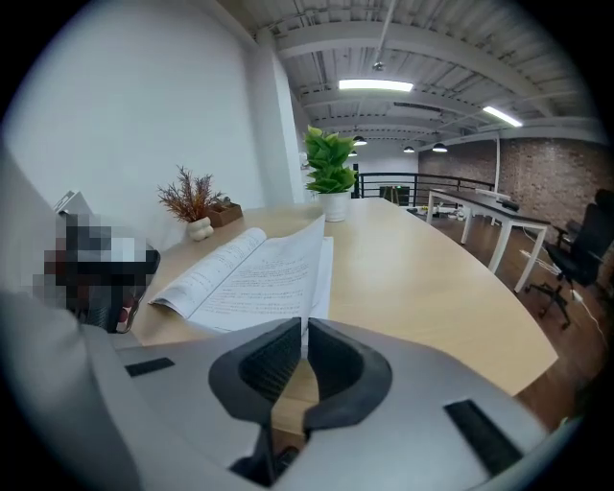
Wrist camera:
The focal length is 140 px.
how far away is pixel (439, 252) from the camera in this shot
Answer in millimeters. approximately 228 mm
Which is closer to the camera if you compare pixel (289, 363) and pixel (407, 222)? pixel (289, 363)
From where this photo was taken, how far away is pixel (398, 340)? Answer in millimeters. approximately 66 mm
